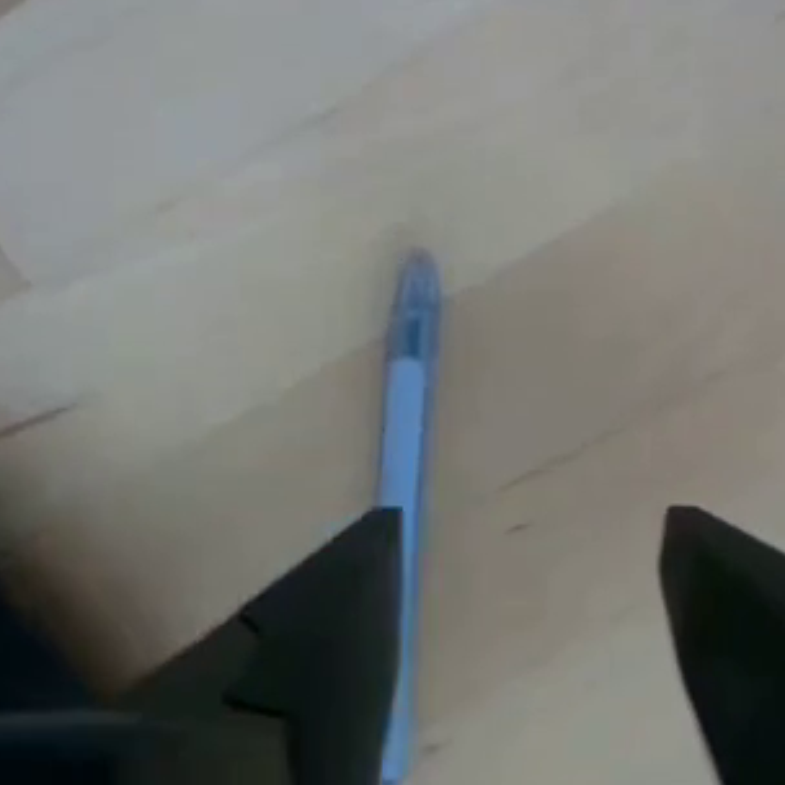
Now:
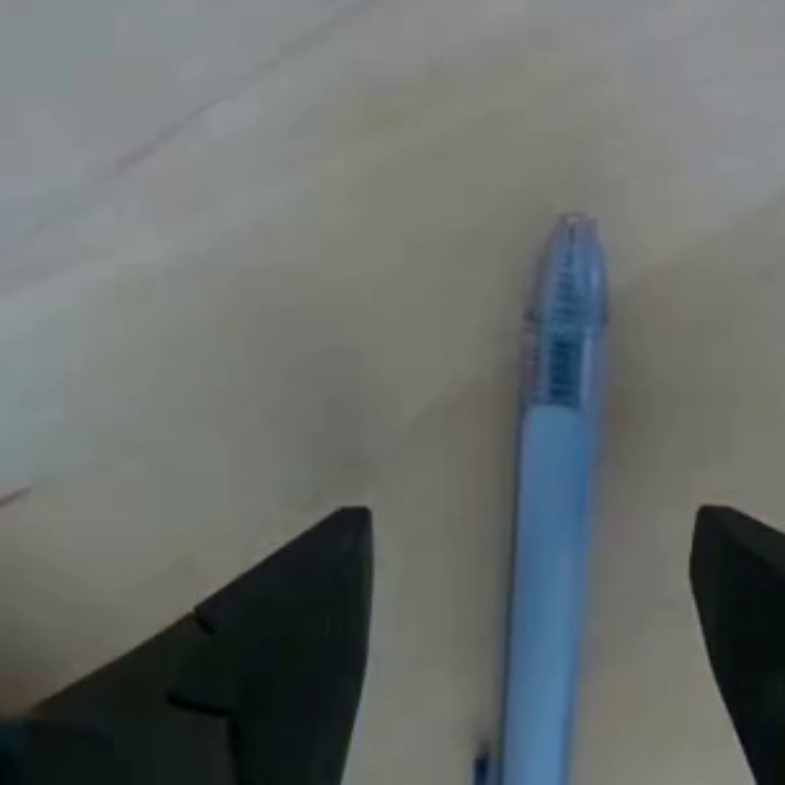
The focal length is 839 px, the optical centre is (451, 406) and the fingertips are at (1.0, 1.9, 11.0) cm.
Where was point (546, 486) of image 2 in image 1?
[399, 409]
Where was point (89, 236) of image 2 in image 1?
[135, 247]
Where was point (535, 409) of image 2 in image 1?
[396, 361]
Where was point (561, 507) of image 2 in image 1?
[409, 422]
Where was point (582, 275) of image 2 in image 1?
[424, 284]
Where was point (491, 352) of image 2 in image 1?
[371, 328]
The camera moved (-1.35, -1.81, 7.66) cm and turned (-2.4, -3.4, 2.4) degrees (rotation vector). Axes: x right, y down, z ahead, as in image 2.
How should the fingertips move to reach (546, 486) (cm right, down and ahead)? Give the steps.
Same point in image 1: (399, 409)
Lens distortion: small
Without the rotation = (399, 409) rotated by (2.4, 3.4, -2.4) degrees = (448, 375)
Shift in y = 375 - 486 = -111 px
Pixels from centre = 375 - 406 = -31 px
Depth = (focal length * move down - pixels from centre * move ahead) / shift = (839 * (-1.81) - (-31) * 7.66) / (-111) = (-1518.59 - (-237.46)) / (-111) = -1281.13 / (-111) = 11.5 cm
Right of the camera = (x - centre x) * depth / focal length = (546 - 451) * 11.5 / 839 = 1.3 cm
Down from the camera = (y - centre y) * depth / focal length = (486 - 406) * 11.5 / 839 = 1.1 cm
Offset = (right, down, depth) - fingertips = (1.3, 1.1, 11.5) - (1.0, 1.9, 11.0) = (0.3, -0.8, 0.5) cm
Between the fingers? maybe
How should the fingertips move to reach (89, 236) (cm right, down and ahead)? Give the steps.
Same point in image 1: (135, 247)
Lens distortion: small
Without the rotation = (135, 247) rotated by (2.4, 3.4, -2.4) degrees = (181, 226)
Shift in x = 181 - 89 = 92 px
Pixels from centre = 181 - 451 = -270 px
Depth = (focal length * move right - pixels from centre * move ahead) / shift = (839 * (-1.35) - (-270) * 7.66) / 92 = (-1132.65 - (-2068.2)) / 92 = 935.55 / 92 = 10.2 cm
Right of the camera = (x - centre x) * depth / focal length = (89 - 451) * 10.2 / 839 = -4.4 cm
Down from the camera = (y - centre y) * depth / focal length = (236 - 406) * 10.2 / 839 = -2.1 cm
Offset = (right, down, depth) - fingertips = (-4.4, -2.1, 10.2) - (1.0, 1.9, 11.0) = (-5.4, -4.0, -0.8) cm
Between the fingers? no
